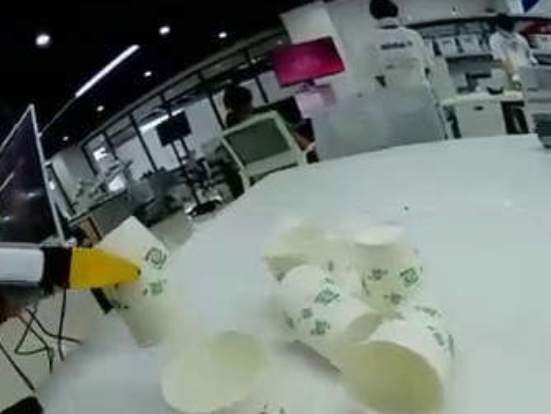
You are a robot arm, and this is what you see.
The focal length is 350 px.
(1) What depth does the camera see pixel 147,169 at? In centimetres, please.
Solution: From where the picture was taken, pixel 147,169 is about 537.4cm away.
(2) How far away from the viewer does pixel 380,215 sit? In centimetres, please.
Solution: The z-distance from the camera to pixel 380,215 is 57.6cm.
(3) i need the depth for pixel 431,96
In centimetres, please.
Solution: By my estimate, pixel 431,96 is 104.0cm from the camera.
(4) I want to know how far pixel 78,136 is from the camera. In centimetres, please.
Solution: The scene depth at pixel 78,136 is 521.0cm.
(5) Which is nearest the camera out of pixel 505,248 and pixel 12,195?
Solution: Looking at pixel 505,248 and pixel 12,195, the camera sits closer to pixel 505,248.
